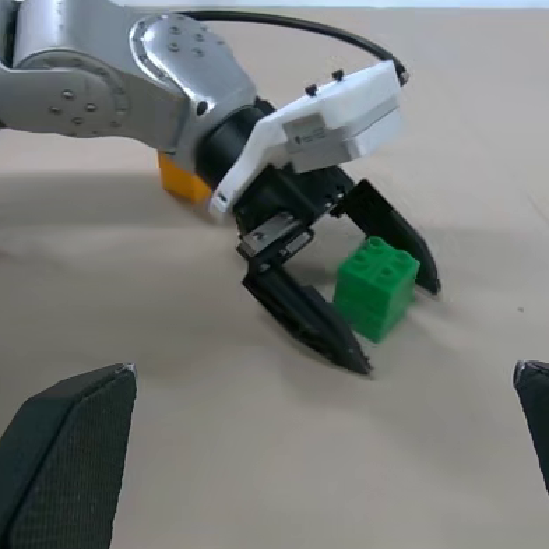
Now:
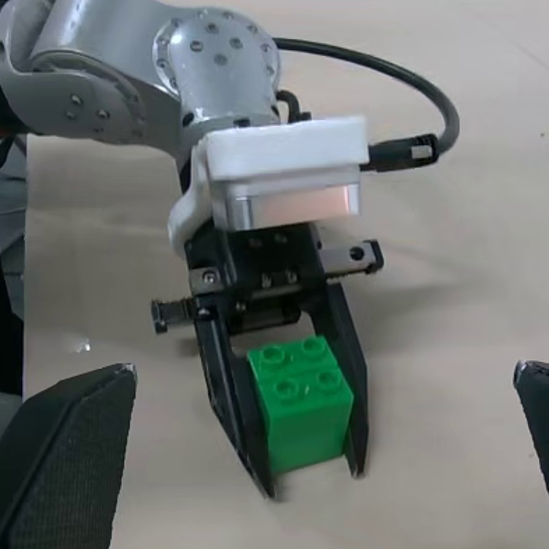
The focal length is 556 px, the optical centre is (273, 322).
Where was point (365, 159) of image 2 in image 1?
moved
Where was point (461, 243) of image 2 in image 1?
[409, 458]
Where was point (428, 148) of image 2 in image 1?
moved
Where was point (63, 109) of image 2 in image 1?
moved
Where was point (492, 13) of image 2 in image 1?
[506, 142]
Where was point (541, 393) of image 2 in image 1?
on the gripper
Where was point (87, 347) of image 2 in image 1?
out of view
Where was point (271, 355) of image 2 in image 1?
moved
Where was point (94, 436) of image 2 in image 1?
on the gripper
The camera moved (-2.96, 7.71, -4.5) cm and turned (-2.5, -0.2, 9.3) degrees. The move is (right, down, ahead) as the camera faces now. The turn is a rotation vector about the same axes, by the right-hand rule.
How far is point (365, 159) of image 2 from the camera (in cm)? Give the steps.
In image 1: it moved, so can't triangulate
Depth ~ 16.0 cm
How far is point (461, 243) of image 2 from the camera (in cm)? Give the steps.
In image 1: (409, 458)
Lens distortion: small
With the camera's turn undone = (409, 458) rotated by (2.5, 0.2, -9.3) degrees = (428, 409)
Parallax in y = 409 - 243 = 166 px
Pixels from centre = 409 - 322 = 87 px
Depth = (focal length * move down - pixels from centre * move ahead) / parallax = (556 * 7.71 - 87 * (-4.5)) / 166 = (4286.76 - (-391.5)) / 166 = 4678.26 / 166 = 28.2 cm
